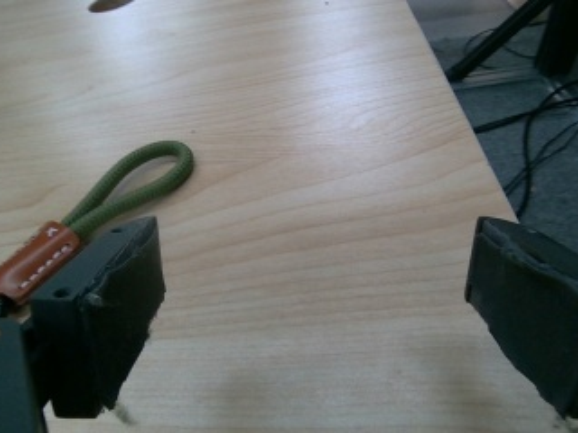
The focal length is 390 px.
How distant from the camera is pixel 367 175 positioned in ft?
0.544

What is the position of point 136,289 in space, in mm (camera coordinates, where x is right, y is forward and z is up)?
(-31, 80, -15)

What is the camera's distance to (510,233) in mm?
83

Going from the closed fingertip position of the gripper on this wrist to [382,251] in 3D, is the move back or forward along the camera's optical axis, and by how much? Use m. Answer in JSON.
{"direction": "forward", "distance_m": 0.028}

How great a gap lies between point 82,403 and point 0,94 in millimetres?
294

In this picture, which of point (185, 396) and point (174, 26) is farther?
point (174, 26)

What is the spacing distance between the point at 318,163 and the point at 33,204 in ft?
0.457

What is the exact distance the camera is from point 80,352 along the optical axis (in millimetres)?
64

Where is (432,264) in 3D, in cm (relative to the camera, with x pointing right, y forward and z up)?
(4.9, 13.4, -1.6)

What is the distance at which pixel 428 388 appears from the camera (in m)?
0.109

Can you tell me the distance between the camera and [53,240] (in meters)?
0.153

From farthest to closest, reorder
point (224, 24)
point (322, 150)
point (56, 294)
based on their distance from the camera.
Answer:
point (224, 24) > point (322, 150) > point (56, 294)

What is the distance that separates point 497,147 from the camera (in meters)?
1.050

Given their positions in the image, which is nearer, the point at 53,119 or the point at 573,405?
the point at 573,405

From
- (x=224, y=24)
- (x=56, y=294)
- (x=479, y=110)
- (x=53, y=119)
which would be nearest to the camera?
(x=56, y=294)

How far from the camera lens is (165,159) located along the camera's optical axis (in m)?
0.195

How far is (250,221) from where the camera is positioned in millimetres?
159

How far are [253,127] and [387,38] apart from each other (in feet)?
0.349

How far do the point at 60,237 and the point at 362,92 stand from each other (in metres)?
0.157

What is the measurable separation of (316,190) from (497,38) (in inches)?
50.43

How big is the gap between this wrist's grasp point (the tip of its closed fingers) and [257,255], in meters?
0.041

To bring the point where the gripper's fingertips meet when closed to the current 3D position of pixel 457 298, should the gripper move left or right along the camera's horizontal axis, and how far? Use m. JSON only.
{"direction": "right", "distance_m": 0.046}

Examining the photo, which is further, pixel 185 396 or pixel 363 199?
pixel 363 199

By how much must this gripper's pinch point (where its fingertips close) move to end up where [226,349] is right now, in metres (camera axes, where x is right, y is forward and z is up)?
(-0.027, 0.013, -0.036)

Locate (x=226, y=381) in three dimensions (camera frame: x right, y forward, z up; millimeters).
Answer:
(-19, 119, -50)

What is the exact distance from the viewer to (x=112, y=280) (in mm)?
71

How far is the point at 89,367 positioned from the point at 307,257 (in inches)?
3.53
